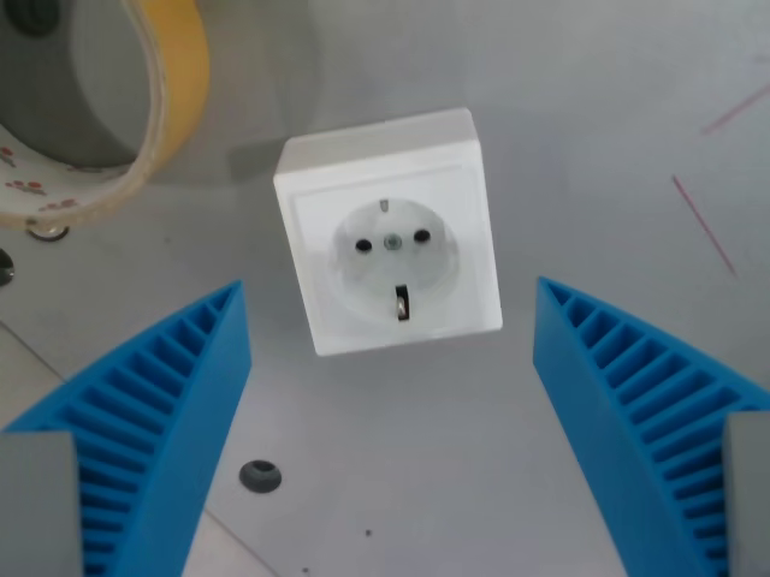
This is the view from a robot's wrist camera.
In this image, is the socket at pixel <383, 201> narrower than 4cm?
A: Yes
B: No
B
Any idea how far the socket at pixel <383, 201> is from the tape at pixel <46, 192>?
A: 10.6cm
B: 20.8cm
A
